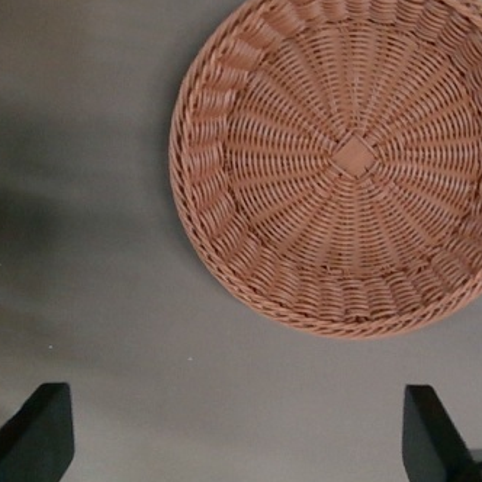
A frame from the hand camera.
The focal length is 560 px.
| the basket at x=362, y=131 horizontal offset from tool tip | right 7.9 centimetres |
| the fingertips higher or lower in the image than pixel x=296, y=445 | higher |
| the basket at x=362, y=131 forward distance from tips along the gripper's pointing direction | 32.5 centimetres |
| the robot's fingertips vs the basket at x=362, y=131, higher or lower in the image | lower |
